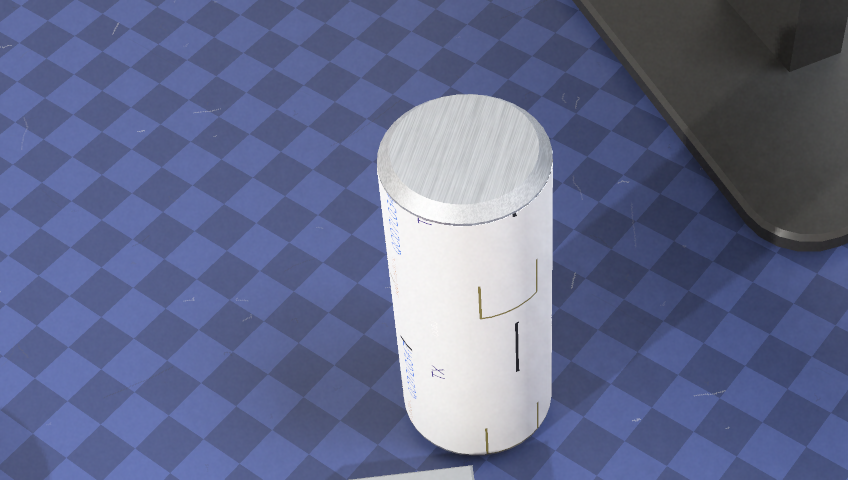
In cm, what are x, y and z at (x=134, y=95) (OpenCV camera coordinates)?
(-12.5, -6.2, 70.2)

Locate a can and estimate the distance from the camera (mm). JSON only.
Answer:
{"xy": [470, 269], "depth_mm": 491}

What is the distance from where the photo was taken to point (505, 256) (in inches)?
19.30

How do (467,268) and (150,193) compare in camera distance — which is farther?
(150,193)

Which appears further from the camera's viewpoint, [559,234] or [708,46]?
[708,46]

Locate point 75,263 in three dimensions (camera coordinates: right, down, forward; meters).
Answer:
(-0.137, 0.009, 0.644)

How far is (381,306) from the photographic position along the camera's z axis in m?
0.62

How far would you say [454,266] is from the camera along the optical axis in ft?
1.61

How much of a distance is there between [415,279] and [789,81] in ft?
0.78

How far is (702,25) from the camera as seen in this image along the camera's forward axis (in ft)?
2.28

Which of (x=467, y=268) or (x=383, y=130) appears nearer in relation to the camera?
(x=467, y=268)

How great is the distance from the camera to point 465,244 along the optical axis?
0.48 meters

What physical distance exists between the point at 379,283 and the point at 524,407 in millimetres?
96

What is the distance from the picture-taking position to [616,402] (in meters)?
0.59

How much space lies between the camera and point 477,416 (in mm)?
553

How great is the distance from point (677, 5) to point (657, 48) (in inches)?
1.11

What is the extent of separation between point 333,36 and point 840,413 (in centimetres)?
27.8

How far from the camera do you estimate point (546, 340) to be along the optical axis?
0.55 metres
